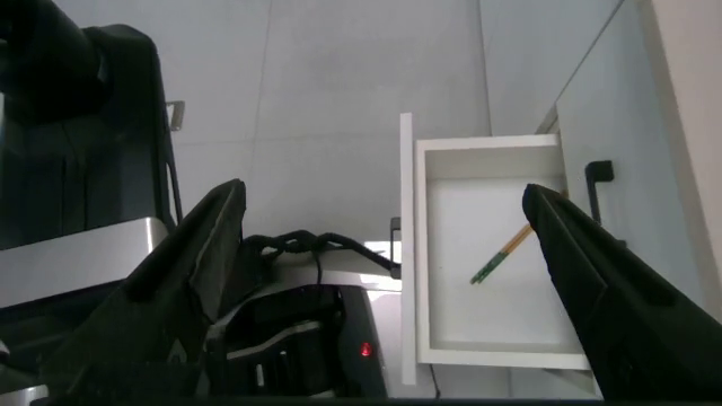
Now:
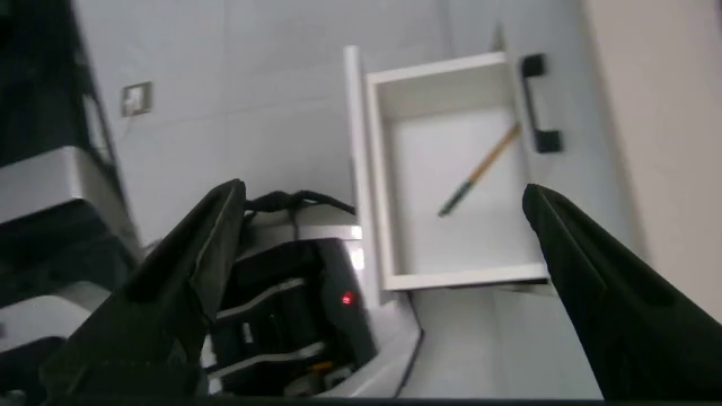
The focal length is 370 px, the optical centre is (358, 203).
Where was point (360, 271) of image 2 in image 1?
[383, 325]
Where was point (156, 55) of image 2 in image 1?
[192, 77]
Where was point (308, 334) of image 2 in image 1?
[320, 380]
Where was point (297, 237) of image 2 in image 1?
[320, 280]
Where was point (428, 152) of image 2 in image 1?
[464, 217]
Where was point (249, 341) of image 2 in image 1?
[261, 383]
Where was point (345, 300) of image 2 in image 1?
[364, 352]
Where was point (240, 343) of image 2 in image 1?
[252, 386]
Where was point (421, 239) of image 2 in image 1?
[451, 305]
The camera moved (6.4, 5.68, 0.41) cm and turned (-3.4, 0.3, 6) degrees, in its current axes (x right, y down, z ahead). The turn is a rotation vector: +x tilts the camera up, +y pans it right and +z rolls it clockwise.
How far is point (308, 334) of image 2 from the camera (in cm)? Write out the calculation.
Match in image 1: (320, 380)
Lens distortion: small
With the camera's turn undone = (320, 380) rotated by (3.4, -0.3, -6) degrees = (336, 357)
Parallax in x = 336 − 308 = 28 px
Pixels from centre = 336 − 358 = -22 px
Depth = (focal length × move right − pixels from centre × move ahead) ÷ parallax = (370 × 6.4 − (-22) × 0.41) ÷ 28 = (2368 − (-9.02)) ÷ 28 = 2377.02 ÷ 28 = 84.9 cm
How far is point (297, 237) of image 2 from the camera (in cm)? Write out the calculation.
Match in image 1: (320, 280)
Lens distortion: small
With the camera's turn undone = (320, 280) rotated by (3.4, -0.3, -6) degrees = (325, 261)
Parallax in x = 325 − 297 = 28 px
Pixels from centre = 325 − 358 = -33 px
Depth = (focal length × move right − pixels from centre × move ahead) ÷ parallax = (370 × 6.4 − (-33) × 0.41) ÷ 28 = (2368 − (-13.53)) ÷ 28 = 2381.53 ÷ 28 = 85.1 cm
